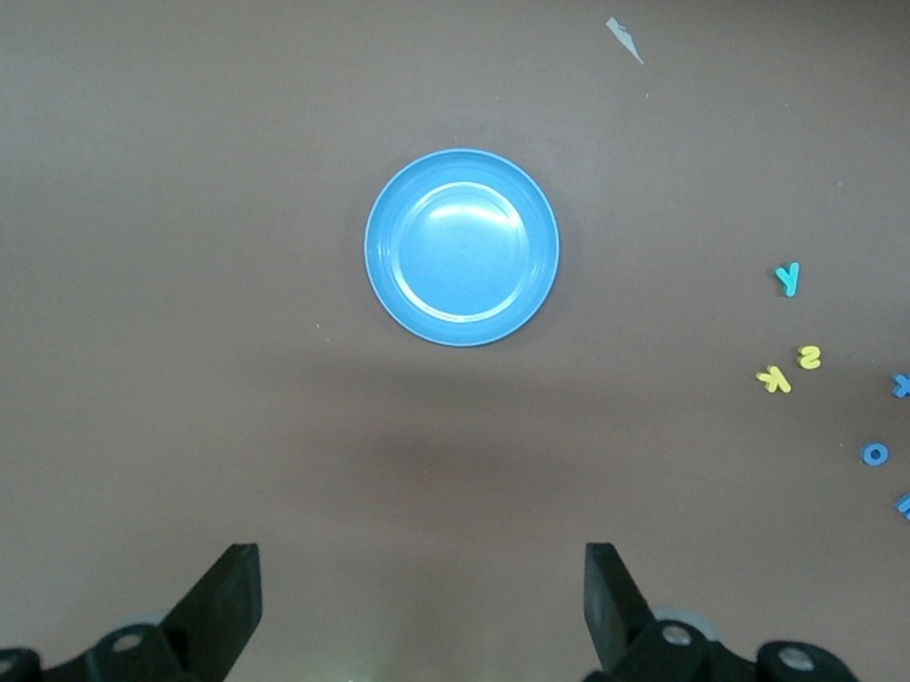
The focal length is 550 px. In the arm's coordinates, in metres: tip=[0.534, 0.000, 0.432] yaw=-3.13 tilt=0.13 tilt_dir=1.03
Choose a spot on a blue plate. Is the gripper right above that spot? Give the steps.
Blue plate: pixel (462, 235)
Spot straight below the gripper: (476, 327)
Gap right in the picture ~ -0.012 m
Gap up in the picture ~ 0.095 m
Picture right, in the arm's axes = (cos(yaw), sin(yaw)) = (cos(-3.13), sin(-3.13)) = (-1.000, -0.012)
Picture up, in the arm's axes = (-sin(yaw), cos(yaw)) = (0.012, -1.000)
Move = gap right * picture right + gap up * picture up = -0.012 * (-1.000, -0.012) + 0.095 * (0.012, -1.000) = (0.013, -0.095) m
Target = tip + move = (0.534, 0.000) + (0.013, -0.095) = (0.547, -0.095) m
Length of the move = sqrt(0.013**2 + (-0.095)**2) = 0.096 m
Lined up (within 0.02 m)? 0.096 >= 0.02, so no
